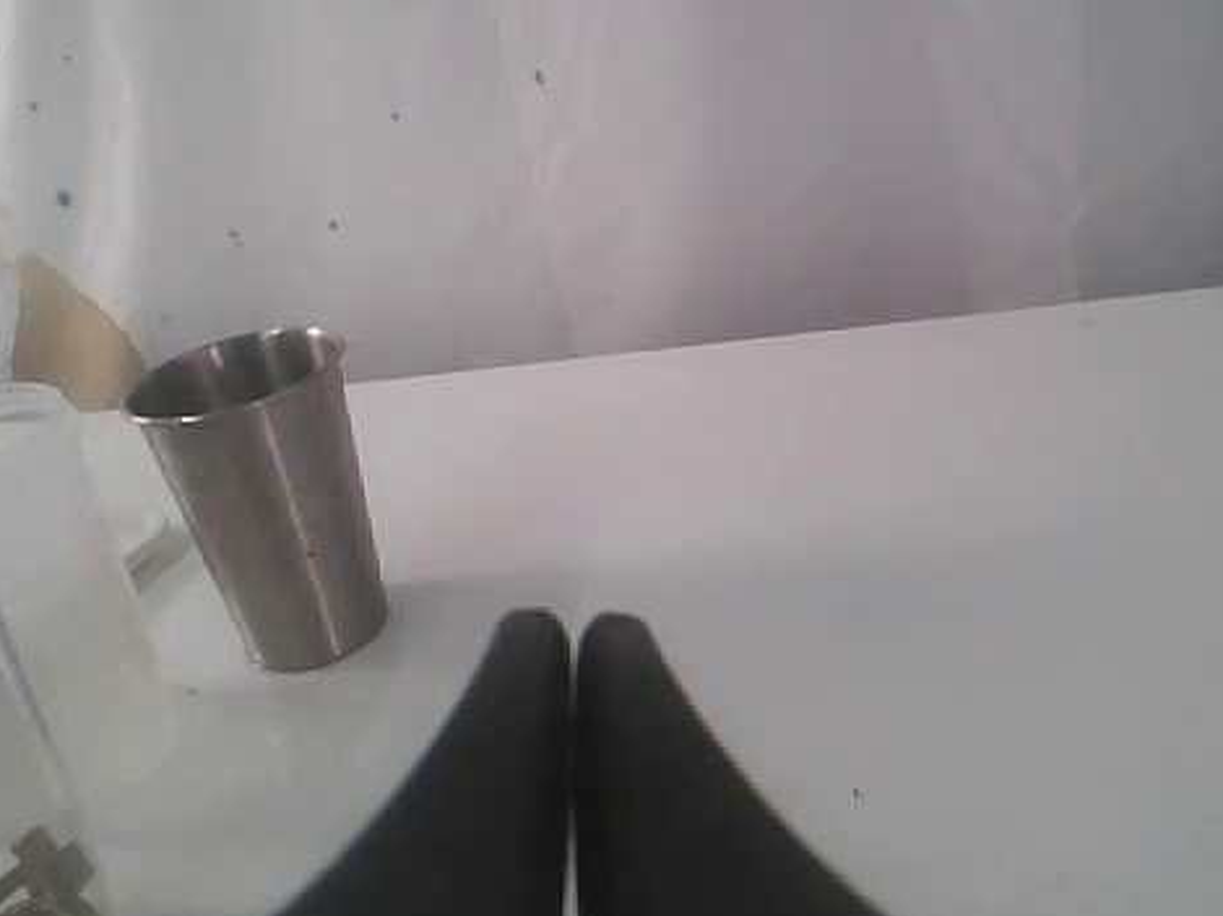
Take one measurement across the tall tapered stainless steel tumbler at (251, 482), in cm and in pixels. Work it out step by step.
Actual span ≈ 13.8 cm
Opposite edges: (226, 341), (286, 671)
Apparent span = √((286 - 226)² + (671 - 341)²) = 335 px
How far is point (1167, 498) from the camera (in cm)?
51.3
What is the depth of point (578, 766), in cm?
9.6
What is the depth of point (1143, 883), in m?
0.342
